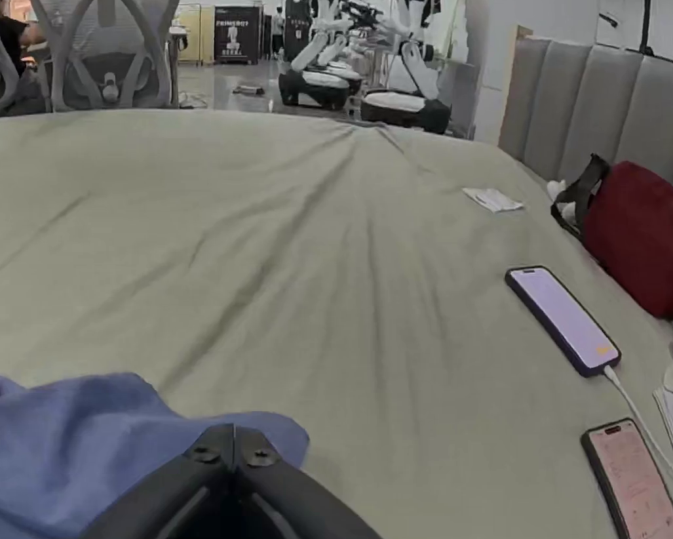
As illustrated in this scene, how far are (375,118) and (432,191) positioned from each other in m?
2.41

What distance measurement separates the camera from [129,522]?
0.177ft

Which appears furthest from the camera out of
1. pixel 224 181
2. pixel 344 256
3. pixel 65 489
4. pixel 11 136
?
pixel 11 136

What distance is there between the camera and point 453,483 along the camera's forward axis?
0.21m

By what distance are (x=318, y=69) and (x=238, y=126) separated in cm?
330.3

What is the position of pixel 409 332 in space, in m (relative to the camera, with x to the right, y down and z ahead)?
(0.065, 0.054, 0.326)

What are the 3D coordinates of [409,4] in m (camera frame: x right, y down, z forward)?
(0.655, -1.903, 2.307)

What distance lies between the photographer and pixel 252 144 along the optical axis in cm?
70.1

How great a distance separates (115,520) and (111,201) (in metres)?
0.47

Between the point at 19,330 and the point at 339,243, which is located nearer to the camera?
the point at 19,330

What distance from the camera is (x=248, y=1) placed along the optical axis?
218.85 inches

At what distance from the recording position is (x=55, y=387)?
0.16 metres

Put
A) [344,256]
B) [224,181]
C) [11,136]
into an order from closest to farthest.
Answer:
[344,256], [224,181], [11,136]

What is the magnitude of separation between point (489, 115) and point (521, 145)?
220.6 centimetres

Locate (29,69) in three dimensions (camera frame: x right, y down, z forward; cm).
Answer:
(-131.3, -92.7, 110.4)

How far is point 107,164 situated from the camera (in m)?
0.53

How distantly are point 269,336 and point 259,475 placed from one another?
0.22m

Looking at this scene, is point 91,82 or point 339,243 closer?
point 339,243

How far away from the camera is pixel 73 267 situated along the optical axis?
0.994ft

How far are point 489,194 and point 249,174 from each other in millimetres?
435

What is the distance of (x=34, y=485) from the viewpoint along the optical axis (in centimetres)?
11.2

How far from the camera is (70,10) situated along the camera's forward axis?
2.451 feet

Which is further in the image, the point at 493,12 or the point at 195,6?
the point at 195,6
